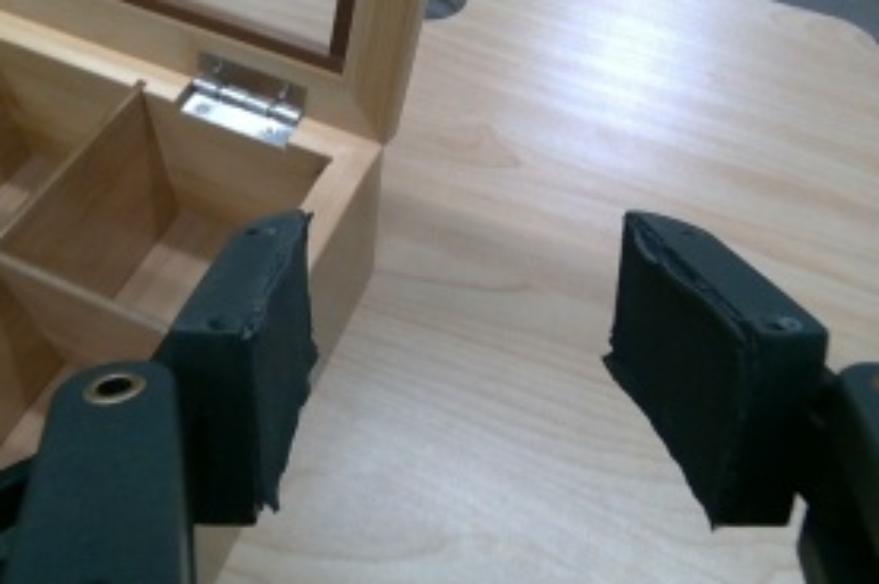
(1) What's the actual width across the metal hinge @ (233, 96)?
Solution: The metal hinge @ (233, 96): about 1.9 cm.
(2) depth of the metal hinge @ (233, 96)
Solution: Maybe 21.8 cm.
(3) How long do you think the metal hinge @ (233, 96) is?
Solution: Around 3.7 cm, longest side.
